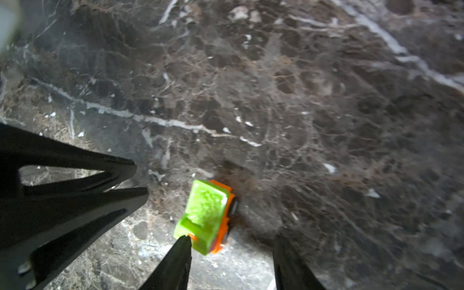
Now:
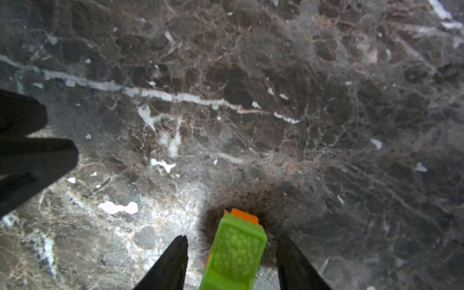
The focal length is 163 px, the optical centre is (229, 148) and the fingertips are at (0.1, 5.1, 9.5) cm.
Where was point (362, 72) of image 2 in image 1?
[317, 103]
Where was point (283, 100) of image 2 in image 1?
[248, 127]
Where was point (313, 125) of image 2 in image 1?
[272, 148]
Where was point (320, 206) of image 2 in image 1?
[276, 220]
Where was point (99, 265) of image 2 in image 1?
[109, 247]
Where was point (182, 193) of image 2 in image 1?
[168, 198]
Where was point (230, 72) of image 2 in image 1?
[208, 103]
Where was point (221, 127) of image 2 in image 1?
[199, 147]
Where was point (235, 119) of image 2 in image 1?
[210, 141]
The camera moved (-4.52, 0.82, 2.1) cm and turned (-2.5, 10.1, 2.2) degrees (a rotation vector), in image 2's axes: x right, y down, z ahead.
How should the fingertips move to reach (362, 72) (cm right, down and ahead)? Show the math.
In image 1: (317, 103)
Lens distortion: small
Corrected for the turn = (317, 103) rotated by (2.5, -10.1, -2.2) degrees = (282, 96)
Parallax in x = 282 - 362 = -80 px
Pixels from centre = 282 - 229 = 53 px
Depth = (focal length * move right - pixels from centre * move ahead) / parallax = (163 * (-4.52) - 53 * 2.1) / (-80) = (-736.76 - 111.3) / (-80) = -848.06 / (-80) = 10.6 cm
Right of the camera ≈ 8.7 cm
Down from the camera ≈ -4.7 cm
Offset = (right, down, depth) - fingertips = (8.7, -4.7, 10.6) - (0.1, 5.1, 9.5) = (8.6, -9.8, 1.1) cm
Between the fingers? no
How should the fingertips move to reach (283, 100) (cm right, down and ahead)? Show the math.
In image 1: (248, 127)
Lens distortion: small
Corrected for the turn = (248, 127) rotated by (2.5, -10.1, -2.2) degrees = (218, 120)
Parallax in x = 218 - 283 = -65 px
Pixels from centre = 218 - 229 = -11 px
Depth = (focal length * move right - pixels from centre * move ahead) / parallax = (163 * (-4.52) - (-11) * 2.1) / (-65) = (-736.76 - (-23.1)) / (-65) = -713.66 / (-65) = 11.0 cm
Right of the camera ≈ 3.7 cm
Down from the camera ≈ -3.0 cm
Offset = (right, down, depth) - fingertips = (3.7, -3.0, 11.0) - (0.1, 5.1, 9.5) = (3.6, -8.1, 1.5) cm
Between the fingers? no
